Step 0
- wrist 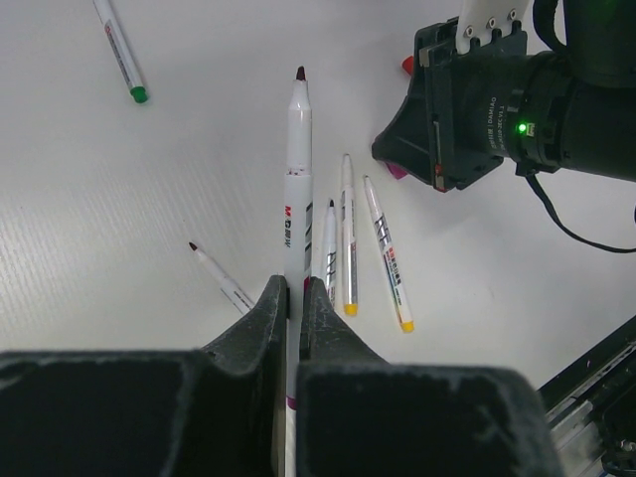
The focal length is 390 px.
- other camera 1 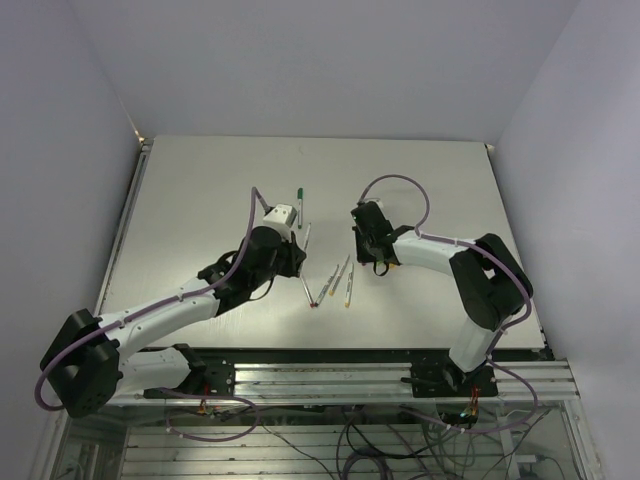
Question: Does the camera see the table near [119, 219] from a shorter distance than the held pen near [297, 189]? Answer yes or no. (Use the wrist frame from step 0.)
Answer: no

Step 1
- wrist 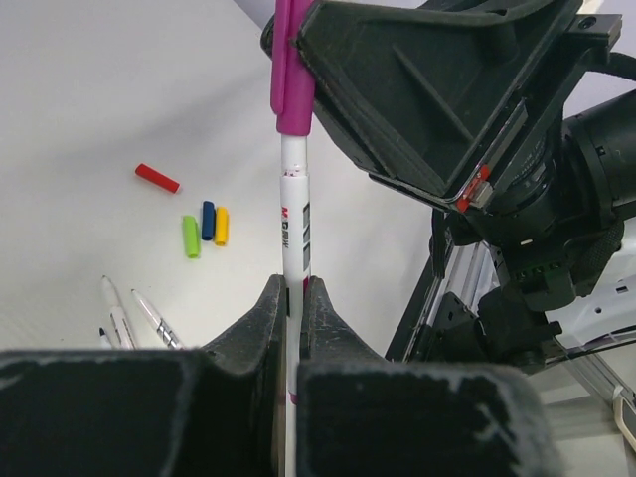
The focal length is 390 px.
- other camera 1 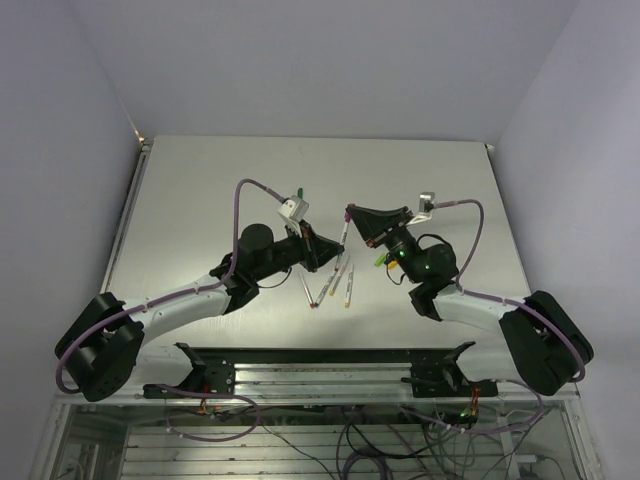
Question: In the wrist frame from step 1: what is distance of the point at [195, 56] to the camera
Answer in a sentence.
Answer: That's 20.3 in.

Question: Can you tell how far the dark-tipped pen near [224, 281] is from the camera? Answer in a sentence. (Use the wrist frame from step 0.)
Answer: Its depth is about 10.6 in.

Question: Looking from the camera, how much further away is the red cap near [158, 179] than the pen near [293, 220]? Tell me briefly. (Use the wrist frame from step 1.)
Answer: 10.1 in farther.

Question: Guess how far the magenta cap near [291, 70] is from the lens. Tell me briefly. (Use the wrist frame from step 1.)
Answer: Estimated at 4.3 in.

